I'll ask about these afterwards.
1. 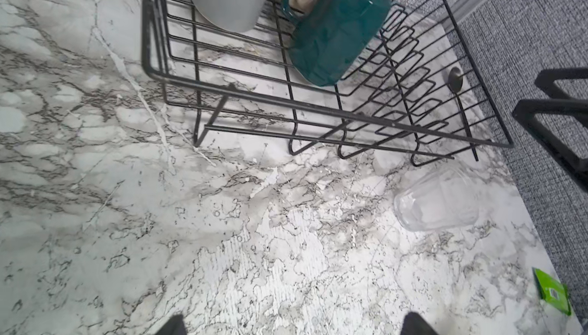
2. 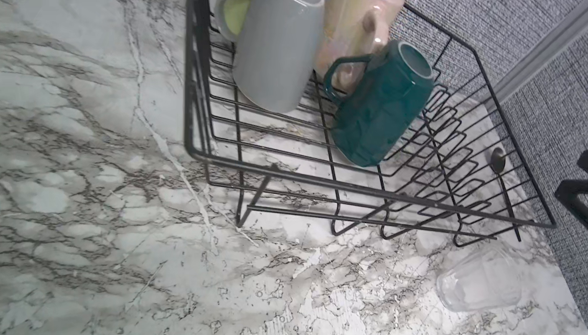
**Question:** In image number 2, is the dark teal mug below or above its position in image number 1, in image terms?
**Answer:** below

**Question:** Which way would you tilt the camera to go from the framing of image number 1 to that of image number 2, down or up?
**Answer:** up

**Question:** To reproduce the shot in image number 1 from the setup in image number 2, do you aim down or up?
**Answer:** down

